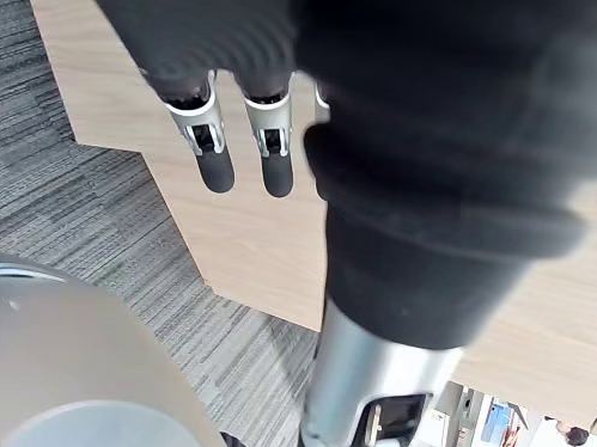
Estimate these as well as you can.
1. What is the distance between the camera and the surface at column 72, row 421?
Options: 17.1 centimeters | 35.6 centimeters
17.1 centimeters
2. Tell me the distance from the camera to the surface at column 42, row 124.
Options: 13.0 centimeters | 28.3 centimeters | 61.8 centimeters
61.8 centimeters
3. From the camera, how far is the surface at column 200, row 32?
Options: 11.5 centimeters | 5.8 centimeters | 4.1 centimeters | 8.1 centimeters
11.5 centimeters
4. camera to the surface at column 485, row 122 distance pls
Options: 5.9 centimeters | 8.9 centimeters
8.9 centimeters
